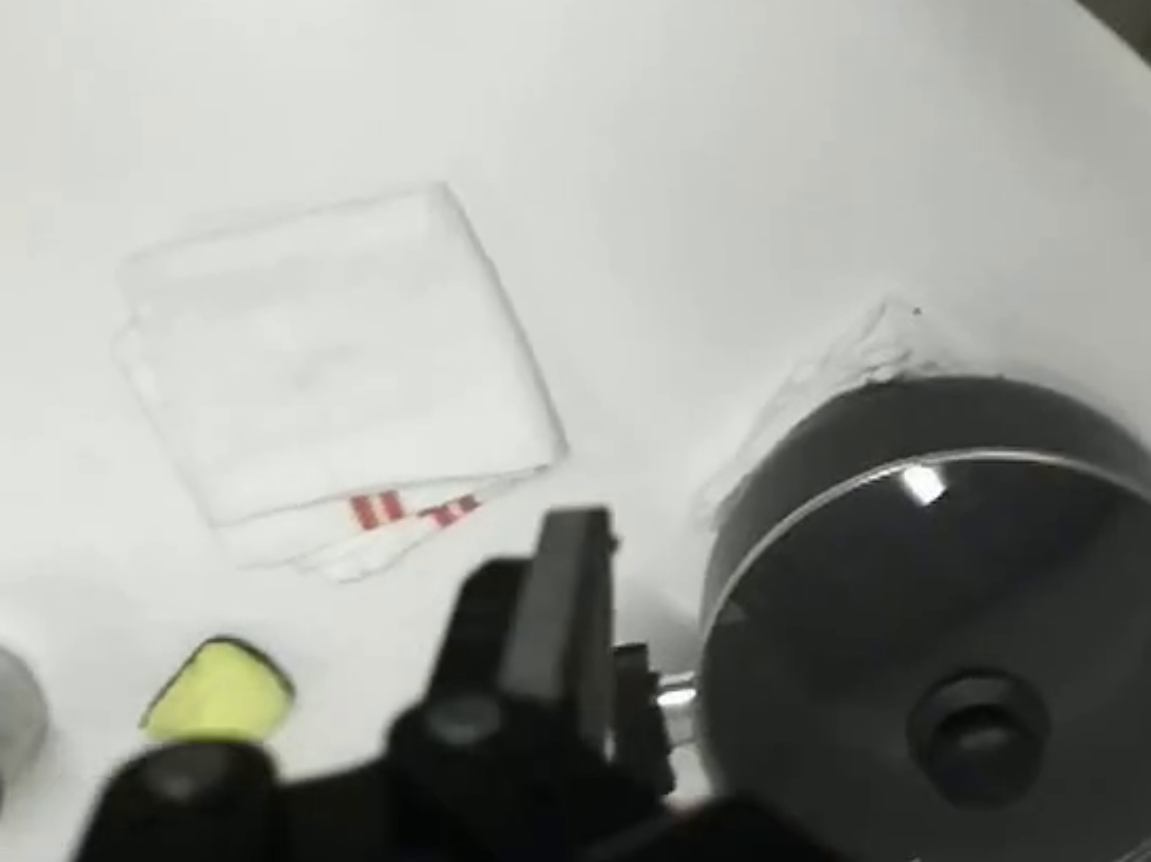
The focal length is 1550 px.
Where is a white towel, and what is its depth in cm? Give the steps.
Location: (327, 365)
Edges: (172, 454), (502, 295)
Size in the image = sqrt((502 - 172)^2 + (454 - 295)^2) = 366 px
True size ≈ 18.6 cm
Distance from the camera = focal length * true size / size in the image = 1550 * 18.6 / 366 = 78.8 cm
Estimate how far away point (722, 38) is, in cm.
68.4
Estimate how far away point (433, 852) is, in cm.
11.0
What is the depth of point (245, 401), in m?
0.748
